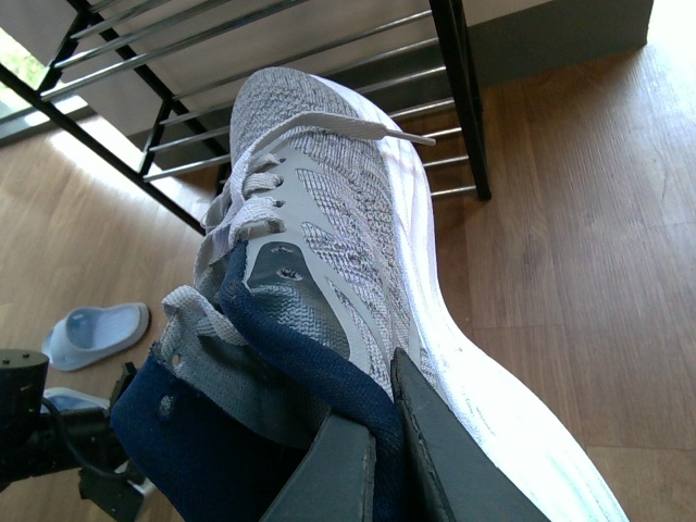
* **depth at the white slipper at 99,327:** 85.7cm
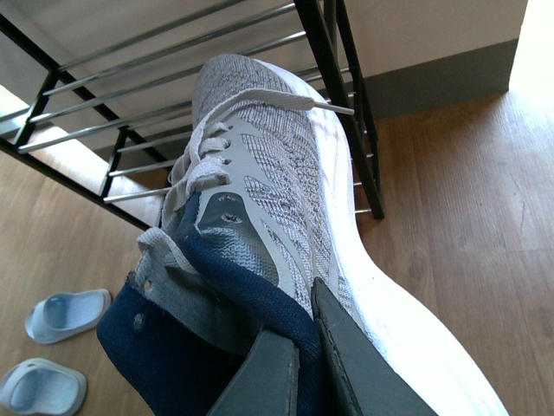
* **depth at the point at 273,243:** 9.5cm
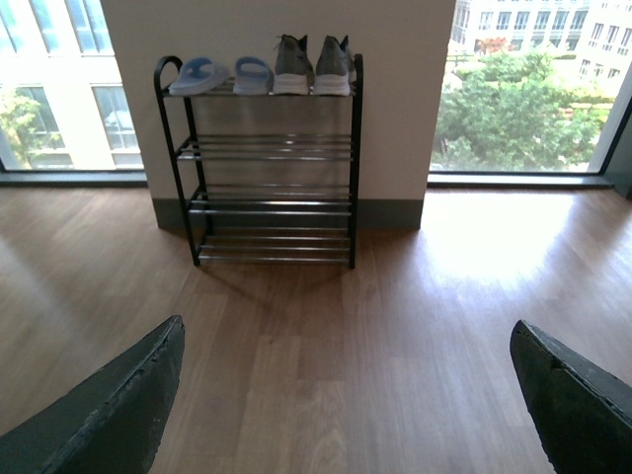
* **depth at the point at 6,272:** 124.8cm
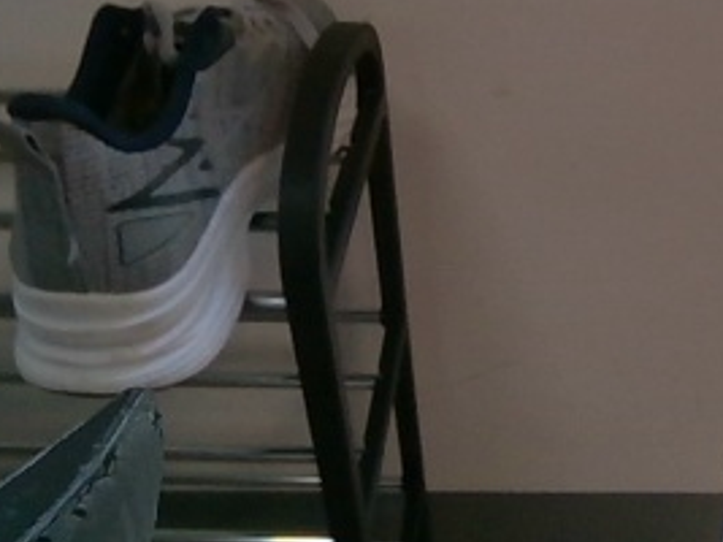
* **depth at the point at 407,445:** 79.1cm
